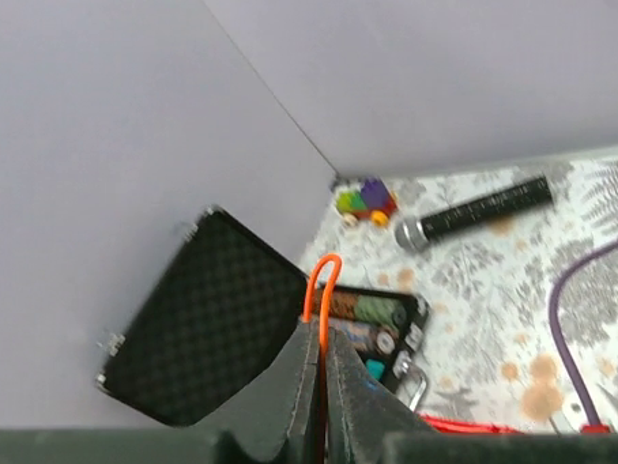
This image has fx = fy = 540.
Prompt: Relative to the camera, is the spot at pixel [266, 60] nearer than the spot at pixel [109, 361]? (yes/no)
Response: No.

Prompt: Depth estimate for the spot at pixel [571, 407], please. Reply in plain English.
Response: I'd say 548 mm.

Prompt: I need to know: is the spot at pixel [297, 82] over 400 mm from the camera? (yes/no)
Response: Yes.

